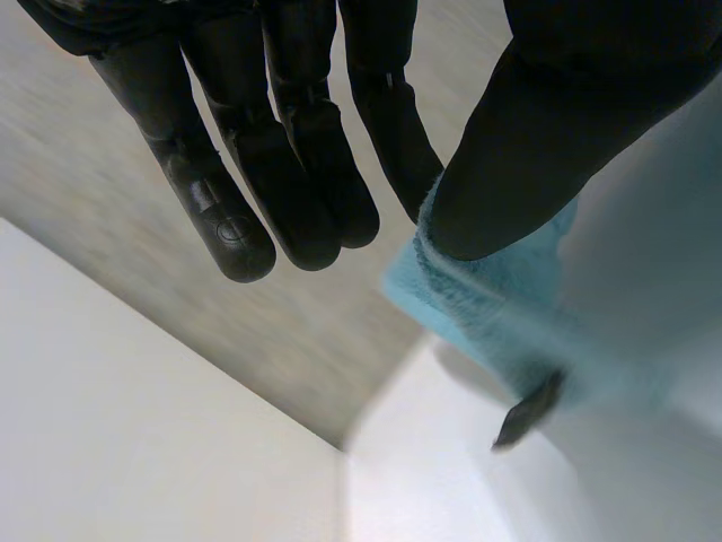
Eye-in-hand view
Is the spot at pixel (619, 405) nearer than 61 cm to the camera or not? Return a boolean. true
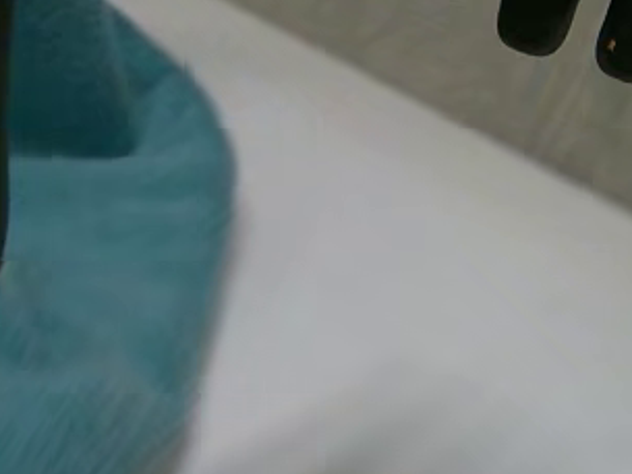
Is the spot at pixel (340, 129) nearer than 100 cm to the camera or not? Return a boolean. true
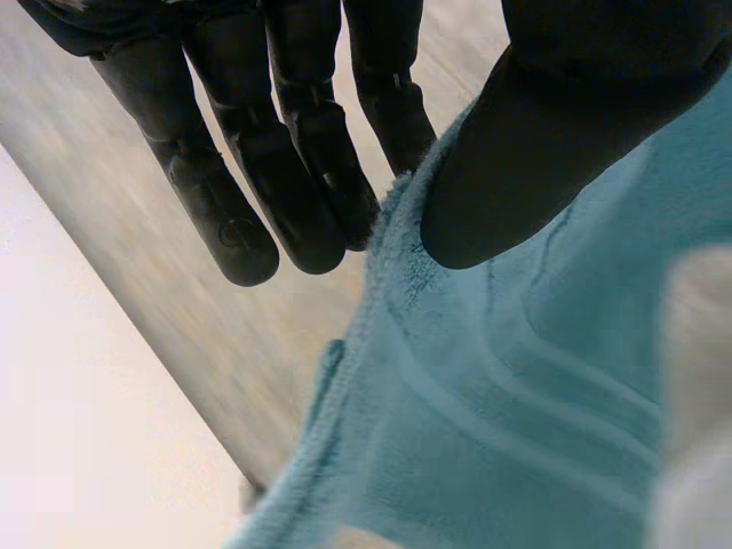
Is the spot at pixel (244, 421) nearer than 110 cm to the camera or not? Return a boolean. true
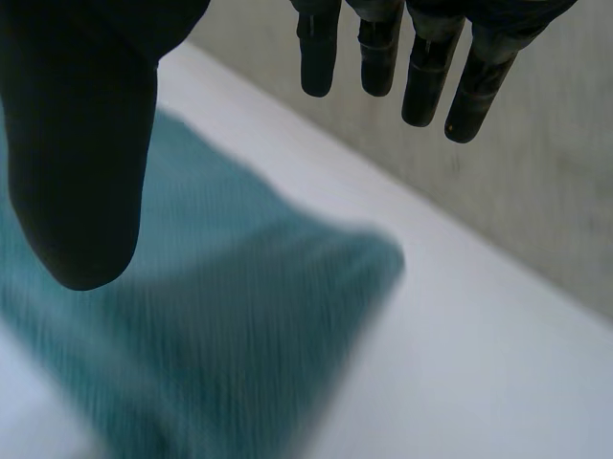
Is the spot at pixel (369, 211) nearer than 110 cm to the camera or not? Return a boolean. true
